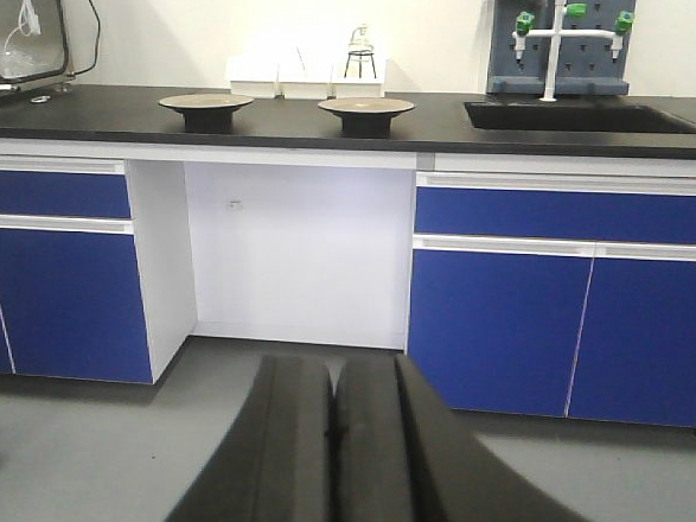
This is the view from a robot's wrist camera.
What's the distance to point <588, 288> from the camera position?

133.3 cm

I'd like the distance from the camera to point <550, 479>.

139.0 cm

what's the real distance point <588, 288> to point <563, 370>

21.9 cm

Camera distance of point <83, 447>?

147.8 cm

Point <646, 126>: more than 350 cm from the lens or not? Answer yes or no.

no

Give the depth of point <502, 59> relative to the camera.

180.5 cm

